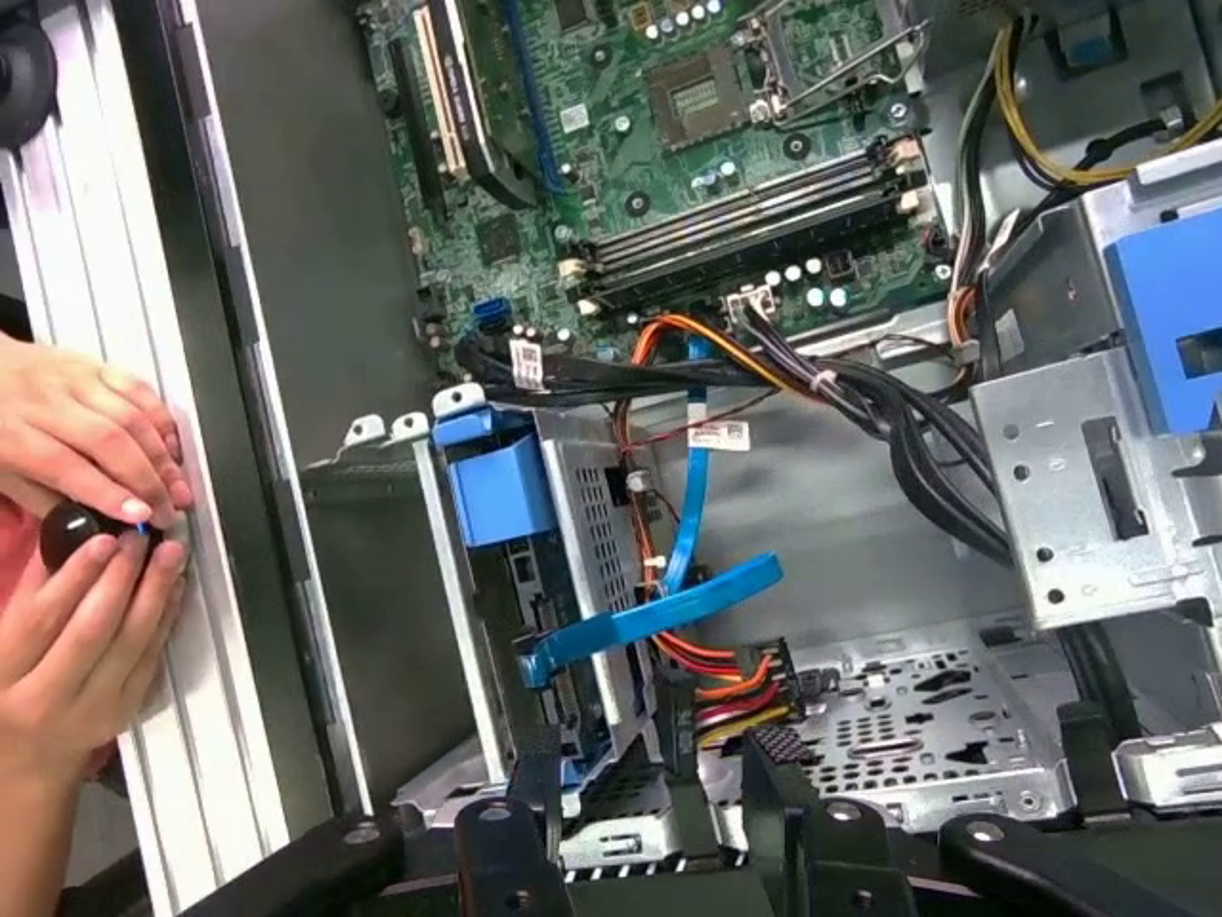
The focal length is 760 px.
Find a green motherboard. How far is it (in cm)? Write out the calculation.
Position in the image: (646, 90)
Opposite edges: (404, 193), (909, 121)
Span in the image = √((909 - 404)² + (193 - 121)²) = 510 px
Actual span ≈ 24.5 cm
Depth = focal length · actual span / span in the image = 760 · 24.5 / 510 = 36.5 cm
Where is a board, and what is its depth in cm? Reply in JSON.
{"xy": [596, 67], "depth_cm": 36.3}
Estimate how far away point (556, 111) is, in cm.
37.0
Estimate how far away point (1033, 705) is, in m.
0.219
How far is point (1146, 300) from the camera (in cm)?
16.5
